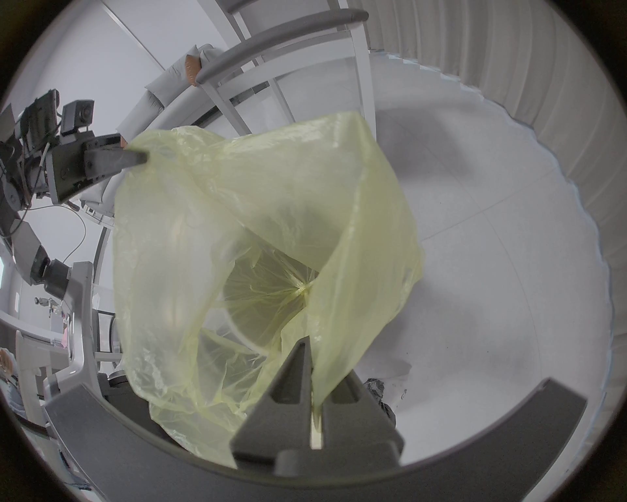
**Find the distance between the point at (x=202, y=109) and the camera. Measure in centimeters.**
117.4 cm

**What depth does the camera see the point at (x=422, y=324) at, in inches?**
13.1 in

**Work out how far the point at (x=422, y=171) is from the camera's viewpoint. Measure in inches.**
17.7 in

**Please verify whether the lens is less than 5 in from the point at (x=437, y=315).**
No

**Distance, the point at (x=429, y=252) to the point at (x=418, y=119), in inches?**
23.0 in

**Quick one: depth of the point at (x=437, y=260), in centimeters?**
36.3 cm

